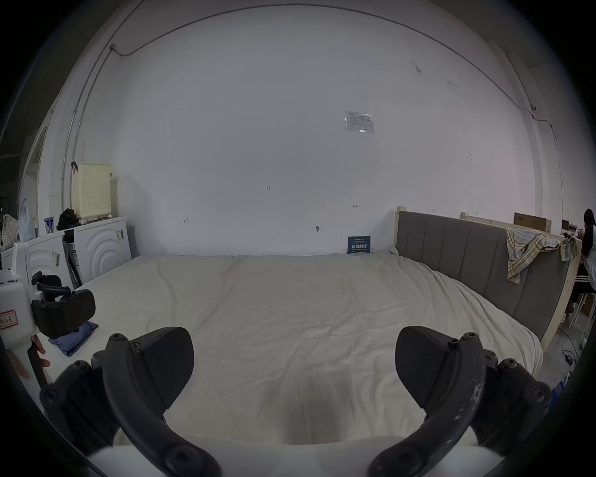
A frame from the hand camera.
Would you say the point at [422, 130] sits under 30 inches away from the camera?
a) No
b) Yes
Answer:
a
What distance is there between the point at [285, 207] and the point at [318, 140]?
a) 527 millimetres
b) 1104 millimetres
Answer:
a
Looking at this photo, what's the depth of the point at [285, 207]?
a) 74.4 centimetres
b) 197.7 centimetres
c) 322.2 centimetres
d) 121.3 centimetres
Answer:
d
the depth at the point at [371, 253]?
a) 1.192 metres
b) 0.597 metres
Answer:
a
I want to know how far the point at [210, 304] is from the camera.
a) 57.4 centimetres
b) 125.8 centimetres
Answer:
a
